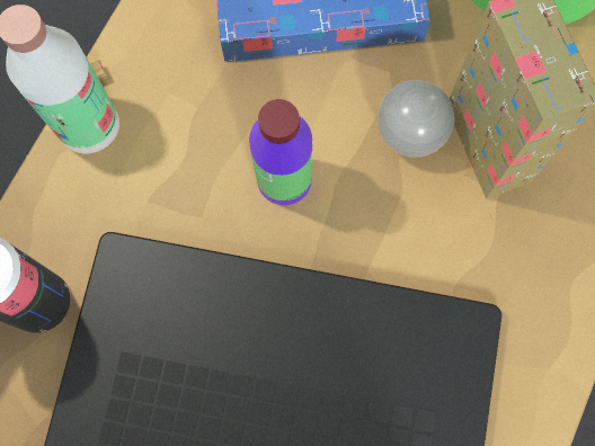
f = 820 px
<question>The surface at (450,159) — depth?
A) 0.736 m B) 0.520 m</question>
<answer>A</answer>
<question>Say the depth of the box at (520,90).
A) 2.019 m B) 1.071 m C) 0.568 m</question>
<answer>C</answer>
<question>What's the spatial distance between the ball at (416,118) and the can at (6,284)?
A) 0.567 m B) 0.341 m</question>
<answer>B</answer>
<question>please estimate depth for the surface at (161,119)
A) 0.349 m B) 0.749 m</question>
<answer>B</answer>
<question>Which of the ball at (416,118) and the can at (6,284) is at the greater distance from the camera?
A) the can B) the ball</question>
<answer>B</answer>
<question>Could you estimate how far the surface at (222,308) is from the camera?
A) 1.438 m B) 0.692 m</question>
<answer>B</answer>
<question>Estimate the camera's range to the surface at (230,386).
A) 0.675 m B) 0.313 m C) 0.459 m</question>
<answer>A</answer>
